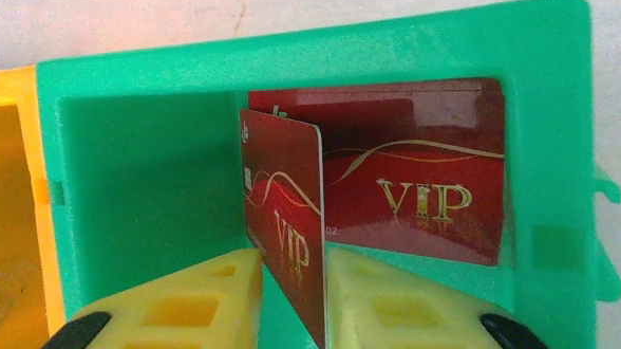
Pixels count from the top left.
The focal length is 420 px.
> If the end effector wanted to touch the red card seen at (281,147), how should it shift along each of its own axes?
0.2 in left, 0.4 in up, 1.5 in forward.
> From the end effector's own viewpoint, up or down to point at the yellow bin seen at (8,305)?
Down.
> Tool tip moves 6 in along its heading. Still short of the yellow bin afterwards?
No.
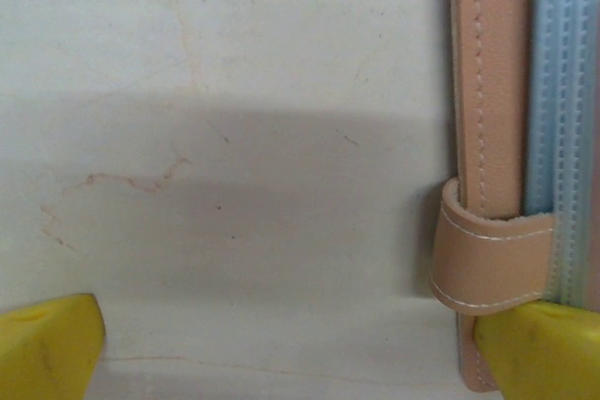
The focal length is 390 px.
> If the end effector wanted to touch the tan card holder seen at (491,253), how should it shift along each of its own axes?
1.4 in right, 1.1 in up, 0.5 in back.
